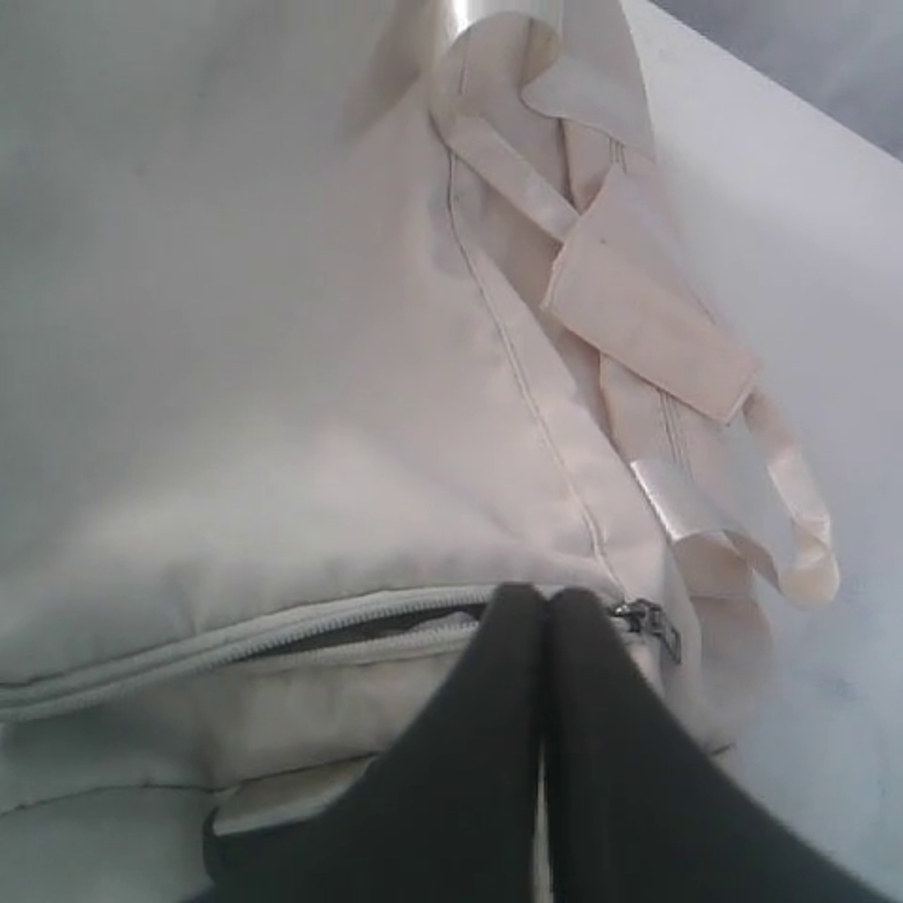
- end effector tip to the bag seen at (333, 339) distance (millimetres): 252
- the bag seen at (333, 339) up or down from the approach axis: down
